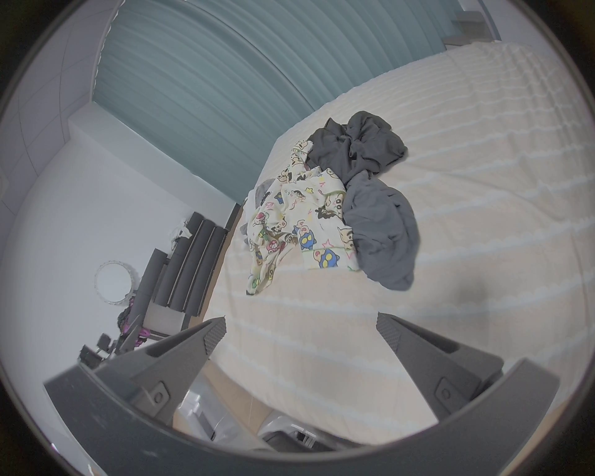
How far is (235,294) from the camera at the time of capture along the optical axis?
18.72 inches

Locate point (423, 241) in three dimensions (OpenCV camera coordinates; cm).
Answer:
(19.3, 0.5, 20.8)

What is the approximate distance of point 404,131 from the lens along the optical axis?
33.2 centimetres

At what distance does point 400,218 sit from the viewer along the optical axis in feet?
0.662

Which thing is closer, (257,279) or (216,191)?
(257,279)

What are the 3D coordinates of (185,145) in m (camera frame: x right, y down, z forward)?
(-1.341, -1.116, 1.518)

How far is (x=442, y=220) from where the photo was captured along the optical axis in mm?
197

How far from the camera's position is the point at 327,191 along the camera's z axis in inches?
11.94

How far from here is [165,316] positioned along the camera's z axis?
1.539 metres

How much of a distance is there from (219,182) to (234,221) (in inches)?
23.42

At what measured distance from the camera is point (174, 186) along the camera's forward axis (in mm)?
1655

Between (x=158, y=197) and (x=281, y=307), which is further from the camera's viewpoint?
(x=158, y=197)

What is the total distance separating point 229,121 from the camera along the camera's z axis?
1.318 m

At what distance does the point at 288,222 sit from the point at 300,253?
0.078 metres

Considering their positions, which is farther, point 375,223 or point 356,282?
point 356,282

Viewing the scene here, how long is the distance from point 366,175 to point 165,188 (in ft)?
7.259

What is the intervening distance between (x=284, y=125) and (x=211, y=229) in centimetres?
152.9

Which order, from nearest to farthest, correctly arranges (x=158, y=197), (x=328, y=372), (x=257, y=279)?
(x=328, y=372)
(x=257, y=279)
(x=158, y=197)

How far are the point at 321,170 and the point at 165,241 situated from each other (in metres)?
2.159

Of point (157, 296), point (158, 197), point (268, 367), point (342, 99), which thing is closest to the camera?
point (268, 367)

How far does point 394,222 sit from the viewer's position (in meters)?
0.202

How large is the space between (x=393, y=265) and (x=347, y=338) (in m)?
0.129

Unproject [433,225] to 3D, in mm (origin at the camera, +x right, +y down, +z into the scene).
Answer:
(214, -20, 206)
